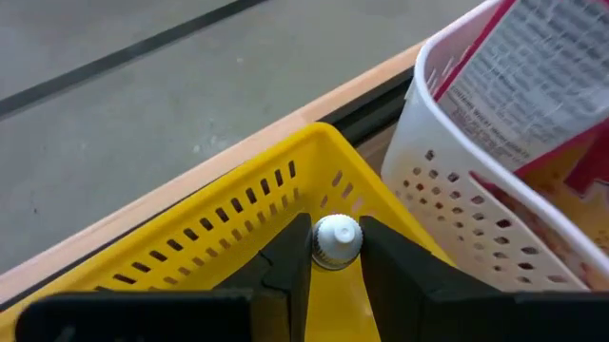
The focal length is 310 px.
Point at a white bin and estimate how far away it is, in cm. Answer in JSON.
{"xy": [457, 161], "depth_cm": 10.2}
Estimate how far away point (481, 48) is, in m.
0.092
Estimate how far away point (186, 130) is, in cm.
113.8
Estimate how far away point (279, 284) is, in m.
0.061
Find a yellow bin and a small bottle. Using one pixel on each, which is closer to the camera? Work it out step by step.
Yellow bin: at (239, 214), depth ≈ 13.6 cm
Small bottle: at (335, 238), depth ≈ 9.1 cm
Depths: 9.1 < 13.6
Closer to the camera: small bottle
